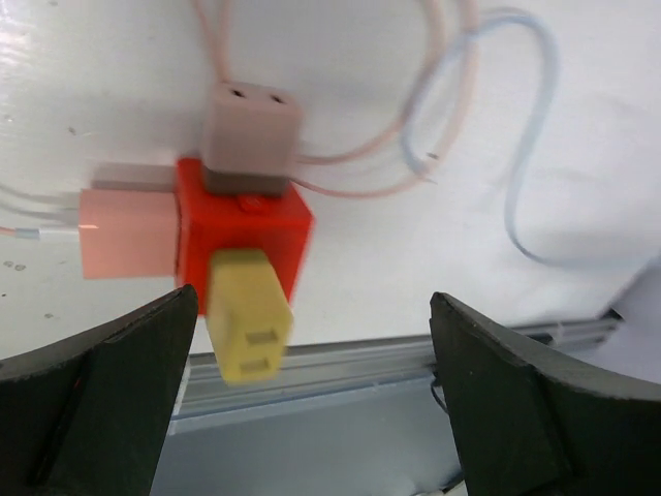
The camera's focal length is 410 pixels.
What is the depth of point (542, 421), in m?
0.071
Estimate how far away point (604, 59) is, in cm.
28.5
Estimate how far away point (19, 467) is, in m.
0.068
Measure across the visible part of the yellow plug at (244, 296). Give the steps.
True size: about 5.9 cm
Endpoints: (235, 249), (261, 380)
Size in the image = sqrt((261 - 235)^2 + (380 - 249)^2) = 134 px
